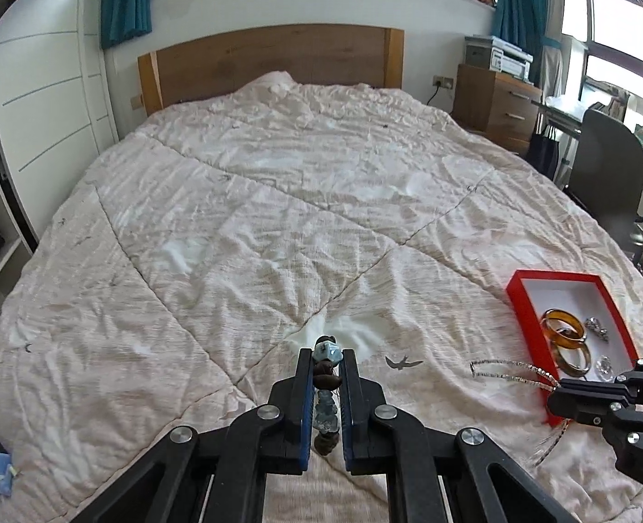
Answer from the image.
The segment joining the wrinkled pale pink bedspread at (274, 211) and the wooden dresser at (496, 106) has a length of 167.4 centimeters.
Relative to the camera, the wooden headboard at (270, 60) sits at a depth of 128.8 centimeters.
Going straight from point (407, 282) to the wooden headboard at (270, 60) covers 156.4 centimeters.
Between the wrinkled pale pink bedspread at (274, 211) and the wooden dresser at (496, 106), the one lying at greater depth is the wooden dresser.
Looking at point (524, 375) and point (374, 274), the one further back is point (374, 274).
